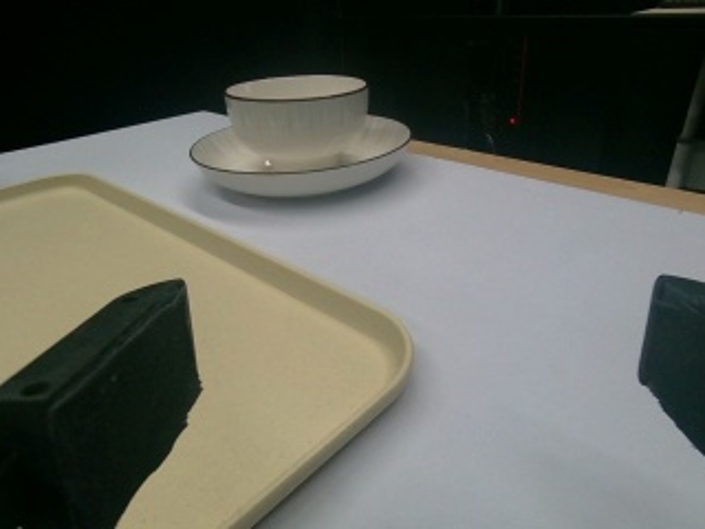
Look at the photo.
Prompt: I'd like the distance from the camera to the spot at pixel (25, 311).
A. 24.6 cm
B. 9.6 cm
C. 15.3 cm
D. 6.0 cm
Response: A.

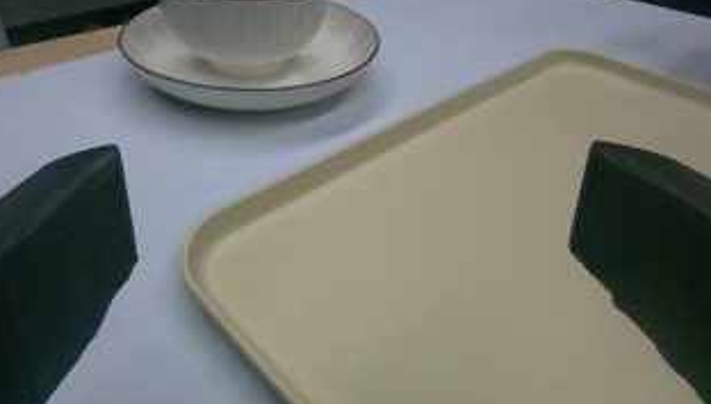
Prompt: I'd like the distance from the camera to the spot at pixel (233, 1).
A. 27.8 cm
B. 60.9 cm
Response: A.

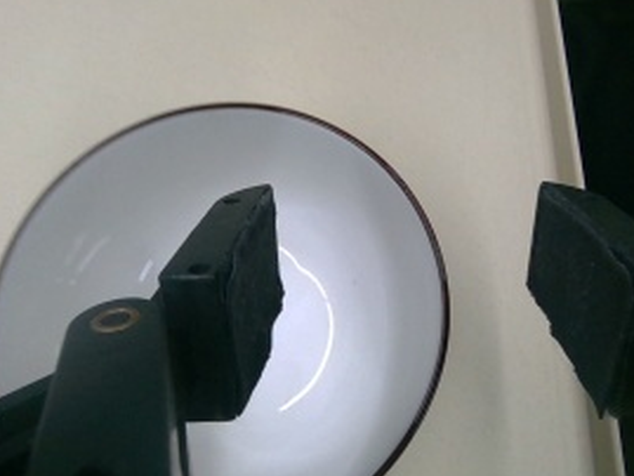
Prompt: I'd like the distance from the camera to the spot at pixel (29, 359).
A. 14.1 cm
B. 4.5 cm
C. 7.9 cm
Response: A.

